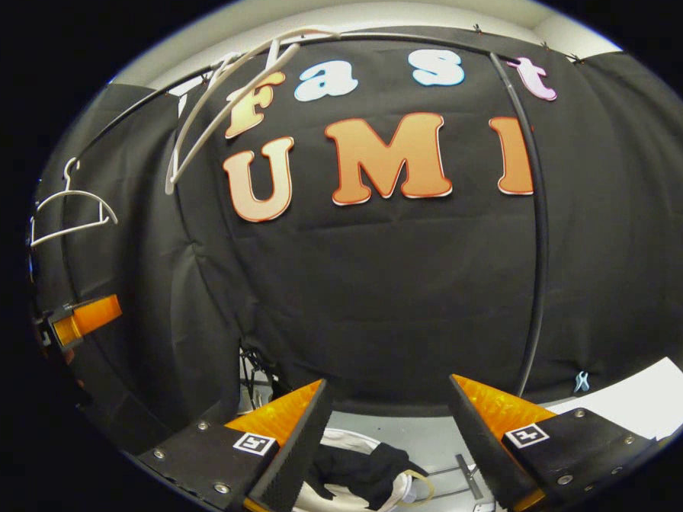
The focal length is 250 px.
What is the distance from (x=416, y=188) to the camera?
2.248 feet

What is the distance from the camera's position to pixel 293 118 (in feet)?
2.490

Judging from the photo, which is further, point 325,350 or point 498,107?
point 325,350

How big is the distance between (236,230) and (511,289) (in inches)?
42.31

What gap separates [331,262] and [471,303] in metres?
0.509

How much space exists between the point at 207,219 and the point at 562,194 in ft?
4.557

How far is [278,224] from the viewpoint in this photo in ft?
2.805

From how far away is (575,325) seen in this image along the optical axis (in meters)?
0.625

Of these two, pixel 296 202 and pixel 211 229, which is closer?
pixel 296 202

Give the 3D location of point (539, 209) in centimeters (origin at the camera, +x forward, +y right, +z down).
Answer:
(23.9, 25.8, -7.7)

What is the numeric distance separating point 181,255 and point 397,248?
0.890 metres

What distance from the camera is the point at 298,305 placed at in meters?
0.918

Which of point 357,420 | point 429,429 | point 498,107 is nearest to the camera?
point 498,107

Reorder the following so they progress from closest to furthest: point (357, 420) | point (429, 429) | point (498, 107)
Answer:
point (498, 107) < point (429, 429) < point (357, 420)

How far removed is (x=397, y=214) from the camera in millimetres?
726

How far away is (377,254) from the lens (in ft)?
2.548

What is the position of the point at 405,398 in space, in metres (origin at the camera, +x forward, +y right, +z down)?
(0.927, 0.275, 0.753)

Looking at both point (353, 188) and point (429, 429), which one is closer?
point (353, 188)

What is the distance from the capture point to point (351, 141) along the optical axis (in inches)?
27.72

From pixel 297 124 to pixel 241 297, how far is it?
0.837 metres

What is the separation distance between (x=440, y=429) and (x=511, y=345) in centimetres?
62.1

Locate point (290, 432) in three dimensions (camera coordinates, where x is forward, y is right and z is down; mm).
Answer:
(76, -26, 84)

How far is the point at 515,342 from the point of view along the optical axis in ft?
2.352
